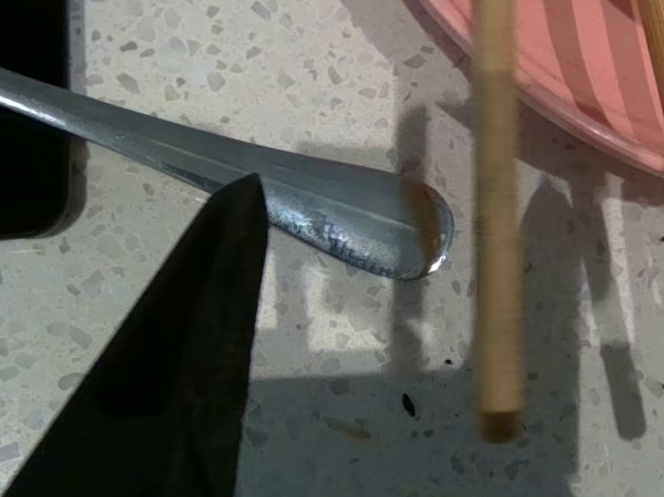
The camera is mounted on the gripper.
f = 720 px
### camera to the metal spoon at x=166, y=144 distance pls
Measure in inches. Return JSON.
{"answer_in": 5.7}

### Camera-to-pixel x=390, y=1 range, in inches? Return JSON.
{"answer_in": 6.4}

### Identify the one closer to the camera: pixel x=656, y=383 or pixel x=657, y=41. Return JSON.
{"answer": "pixel x=657, y=41"}

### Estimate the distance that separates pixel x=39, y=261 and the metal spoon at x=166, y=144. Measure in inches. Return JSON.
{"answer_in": 1.3}

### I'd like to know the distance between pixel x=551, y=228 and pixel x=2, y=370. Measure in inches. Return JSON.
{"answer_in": 4.5}

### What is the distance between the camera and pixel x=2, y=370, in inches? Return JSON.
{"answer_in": 5.6}

